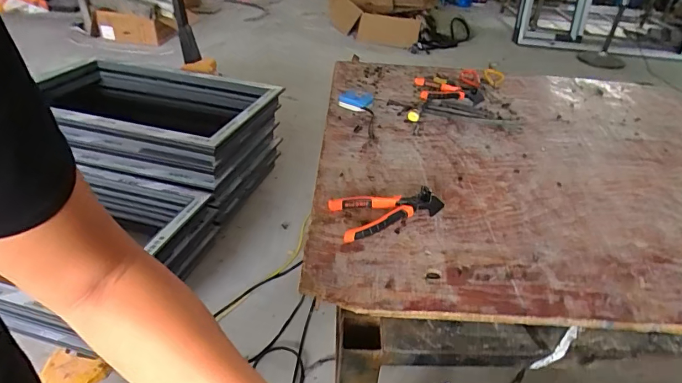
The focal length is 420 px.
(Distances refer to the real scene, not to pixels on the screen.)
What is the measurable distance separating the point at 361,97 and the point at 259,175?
0.84m

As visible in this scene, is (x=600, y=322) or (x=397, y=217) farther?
(x=397, y=217)

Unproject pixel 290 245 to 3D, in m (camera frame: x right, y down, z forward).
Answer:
(-0.200, 0.214, 1.693)

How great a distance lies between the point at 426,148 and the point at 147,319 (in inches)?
24.34

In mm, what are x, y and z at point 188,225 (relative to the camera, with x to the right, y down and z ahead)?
(-474, 107, 1343)

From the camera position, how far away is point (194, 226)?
4.414ft

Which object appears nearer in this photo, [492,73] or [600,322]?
[600,322]

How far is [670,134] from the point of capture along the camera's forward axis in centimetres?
94.2

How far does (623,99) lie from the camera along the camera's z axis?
1085 millimetres

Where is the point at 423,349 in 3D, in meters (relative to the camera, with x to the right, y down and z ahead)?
(0.097, 0.184, 0.484)

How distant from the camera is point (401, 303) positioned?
511 mm

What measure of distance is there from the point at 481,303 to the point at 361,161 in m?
0.36

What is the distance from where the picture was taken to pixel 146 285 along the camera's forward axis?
359 mm

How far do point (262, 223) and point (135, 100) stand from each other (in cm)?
76.8

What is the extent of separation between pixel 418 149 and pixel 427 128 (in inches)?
3.75

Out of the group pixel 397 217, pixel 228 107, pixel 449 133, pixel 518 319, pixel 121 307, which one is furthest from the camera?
pixel 228 107

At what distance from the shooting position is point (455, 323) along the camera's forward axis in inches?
19.96

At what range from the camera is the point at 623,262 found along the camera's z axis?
58.0cm

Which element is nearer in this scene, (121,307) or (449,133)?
(121,307)

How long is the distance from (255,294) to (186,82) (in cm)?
94.0

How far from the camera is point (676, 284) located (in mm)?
548

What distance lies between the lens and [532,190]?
730 millimetres

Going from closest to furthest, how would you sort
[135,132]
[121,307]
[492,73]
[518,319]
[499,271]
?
[121,307]
[518,319]
[499,271]
[492,73]
[135,132]
